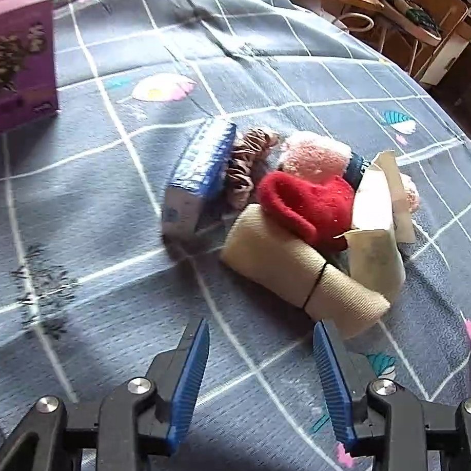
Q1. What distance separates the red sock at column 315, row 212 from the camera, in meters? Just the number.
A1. 0.198

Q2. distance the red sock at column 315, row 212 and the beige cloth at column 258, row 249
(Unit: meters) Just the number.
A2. 0.043

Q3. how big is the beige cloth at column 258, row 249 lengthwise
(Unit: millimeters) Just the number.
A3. 104

